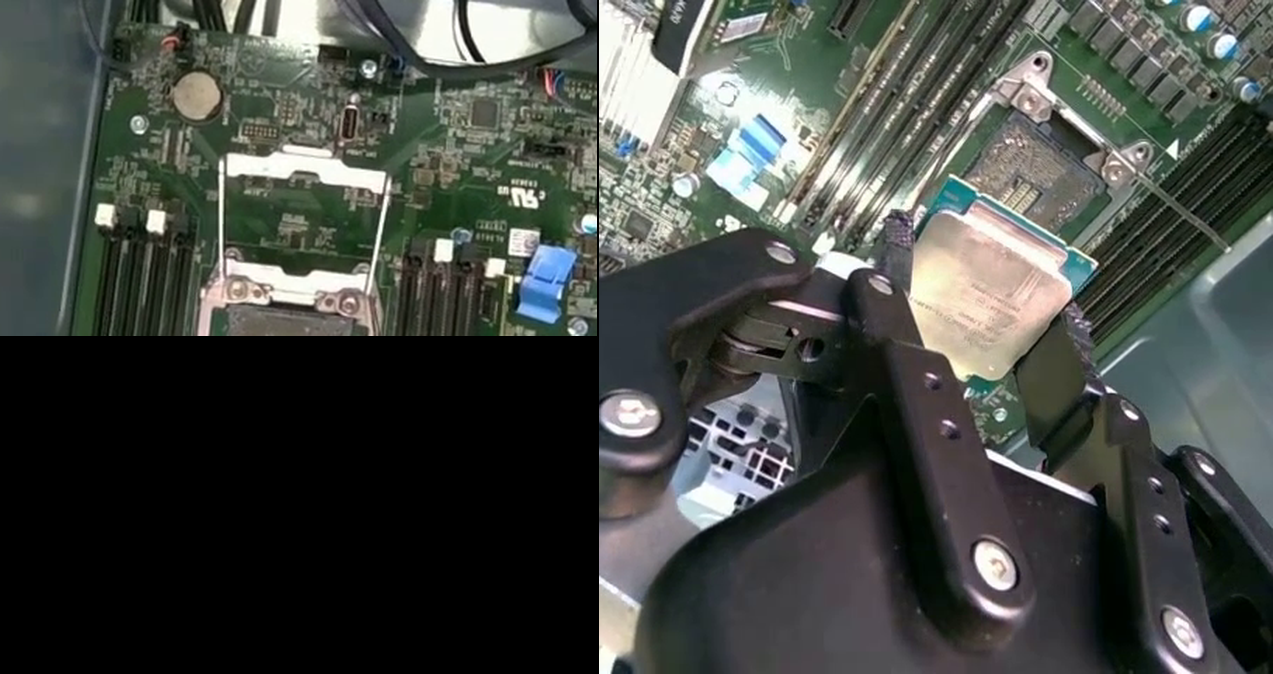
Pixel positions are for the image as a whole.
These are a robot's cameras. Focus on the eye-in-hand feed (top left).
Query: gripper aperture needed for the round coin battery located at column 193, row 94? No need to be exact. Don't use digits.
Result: two centimetres
